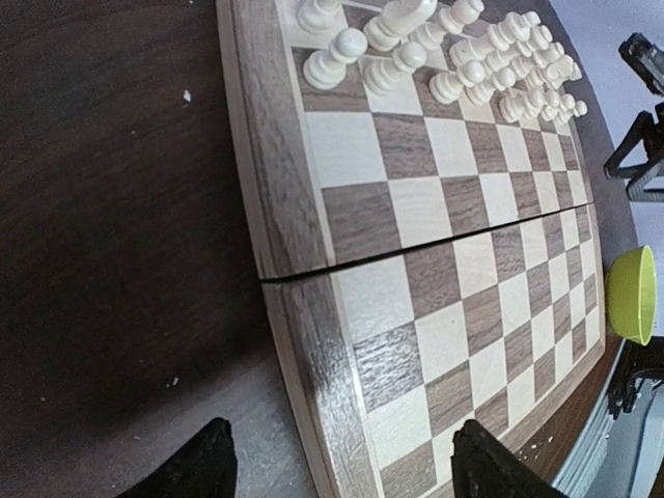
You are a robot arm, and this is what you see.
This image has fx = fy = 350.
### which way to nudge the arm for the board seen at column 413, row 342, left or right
right

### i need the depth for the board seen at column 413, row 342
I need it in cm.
around 13.9 centimetres

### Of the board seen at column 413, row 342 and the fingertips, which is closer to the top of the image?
the board seen at column 413, row 342

